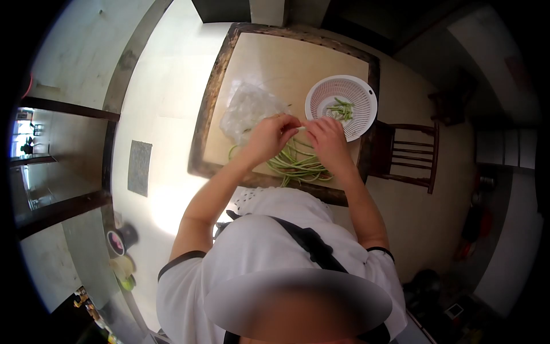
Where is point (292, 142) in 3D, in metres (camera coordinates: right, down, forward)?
(0.043, -0.109, 0.631)

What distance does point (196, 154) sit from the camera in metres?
0.639

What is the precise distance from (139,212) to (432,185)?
2320 mm

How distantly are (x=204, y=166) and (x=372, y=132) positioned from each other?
690 mm

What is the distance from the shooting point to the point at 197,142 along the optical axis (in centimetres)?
63.4

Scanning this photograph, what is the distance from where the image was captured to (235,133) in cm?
53.0

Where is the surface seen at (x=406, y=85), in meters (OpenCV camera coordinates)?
(1.414, -0.973, 1.402)

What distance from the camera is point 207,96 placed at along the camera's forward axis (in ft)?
2.036

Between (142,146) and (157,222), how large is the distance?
70.8cm

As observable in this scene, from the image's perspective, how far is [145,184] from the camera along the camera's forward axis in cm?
127.2

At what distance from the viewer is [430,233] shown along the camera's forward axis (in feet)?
6.222

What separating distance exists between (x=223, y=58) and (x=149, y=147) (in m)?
1.163

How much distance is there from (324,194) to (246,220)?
0.456 meters

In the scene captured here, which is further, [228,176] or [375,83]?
[375,83]

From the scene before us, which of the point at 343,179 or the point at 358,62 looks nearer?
the point at 343,179

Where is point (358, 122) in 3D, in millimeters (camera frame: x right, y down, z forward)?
(294, -189, 597)

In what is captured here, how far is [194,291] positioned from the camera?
15.0cm

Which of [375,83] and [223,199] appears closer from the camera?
[223,199]

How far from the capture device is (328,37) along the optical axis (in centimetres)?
60.2

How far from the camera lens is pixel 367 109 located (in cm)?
56.6

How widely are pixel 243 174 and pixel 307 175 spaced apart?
371 millimetres
